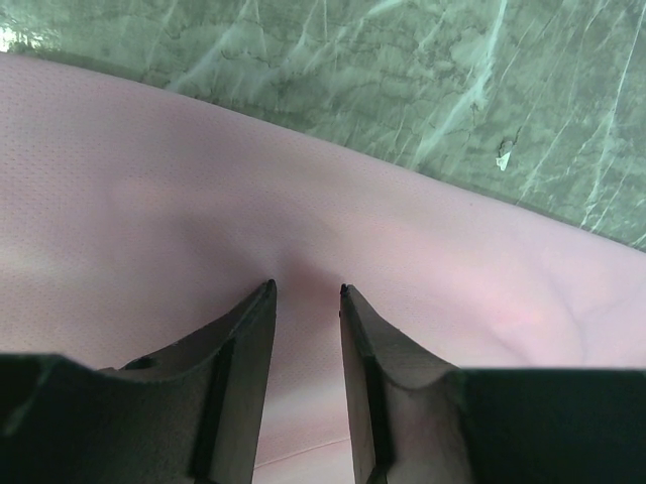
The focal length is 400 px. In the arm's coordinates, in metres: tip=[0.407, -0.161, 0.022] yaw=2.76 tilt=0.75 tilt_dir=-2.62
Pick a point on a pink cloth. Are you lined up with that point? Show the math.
Pink cloth: pixel (153, 202)
Going straight down, the gripper lands at: (296, 284)
Gap right in the image ≈ -0.048 m
Gap up in the image ≈ 0.037 m
Image right, in the arm's axes = (cos(yaw), sin(yaw)) = (cos(2.76), sin(2.76)) = (-0.928, 0.372)
Image up, in the arm's axes = (-sin(yaw), cos(yaw)) = (-0.372, -0.928)
Move = gap right · image right + gap up · image up = -0.048 · (-0.928, 0.372) + 0.037 · (-0.372, -0.928) = (0.031, -0.052) m
New position = tip + move = (0.407, -0.161) + (0.031, -0.052) = (0.438, -0.213) m
Distance to move = √(0.031² + (-0.052)²) = 0.061 m
Lined up (within 0.02 m)? 0.061 ≥ 0.02, so no
